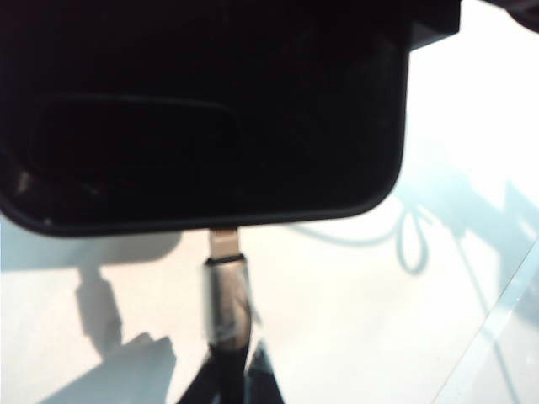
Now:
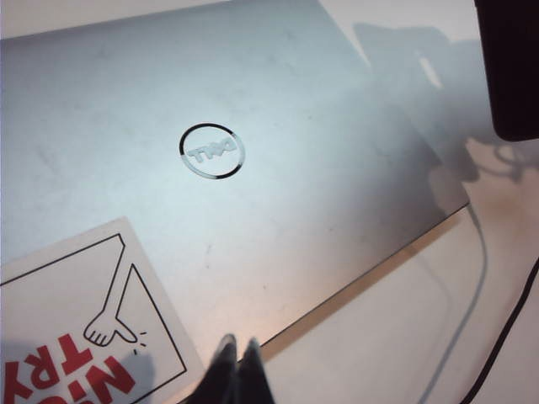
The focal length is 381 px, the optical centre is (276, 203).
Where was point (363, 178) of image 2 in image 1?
out of view
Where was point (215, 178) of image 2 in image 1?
out of view
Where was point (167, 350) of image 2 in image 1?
out of view
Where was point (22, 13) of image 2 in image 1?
out of view
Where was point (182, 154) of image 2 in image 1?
out of view
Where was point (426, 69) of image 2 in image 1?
out of view
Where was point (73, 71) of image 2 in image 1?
out of view
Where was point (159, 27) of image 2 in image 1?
out of view
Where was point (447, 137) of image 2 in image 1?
out of view
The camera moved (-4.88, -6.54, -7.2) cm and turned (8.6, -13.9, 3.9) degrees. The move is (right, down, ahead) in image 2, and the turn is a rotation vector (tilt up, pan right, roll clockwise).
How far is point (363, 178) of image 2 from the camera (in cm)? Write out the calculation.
In image 1: out of view, so can't triangulate
Estimated depth ≈ 26.8 cm
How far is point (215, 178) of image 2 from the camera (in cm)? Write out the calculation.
In image 1: out of view, so can't triangulate
Estimated depth ≈ 23.1 cm
